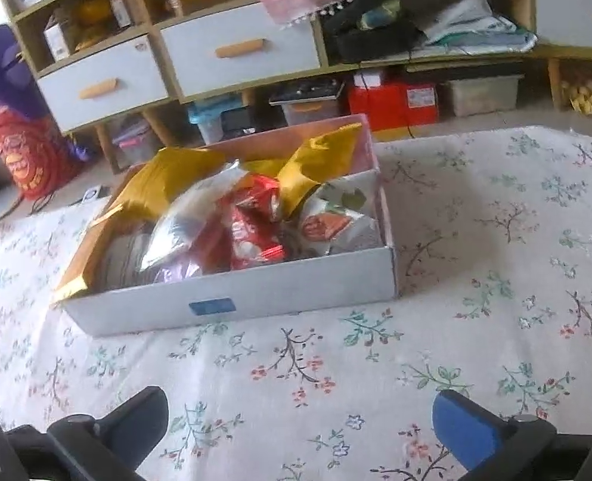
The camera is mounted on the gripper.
Question: What is the true 3D distance from the spot at (296, 368) to the spot at (536, 188)?
Answer: 25.8 cm.

Question: Give me the range from the camera to the spot at (536, 188).
Answer: 34.4 cm.

Question: Is it the spot at (296, 368) or the spot at (92, 354) that's closer to the camera?
Answer: The spot at (296, 368).

Question: nearer the camera? the spot at (146, 78) or the spot at (148, 300)
Answer: The spot at (148, 300).

Question: What distance separates the spot at (27, 148) from the camera?
Answer: 119.8 cm.

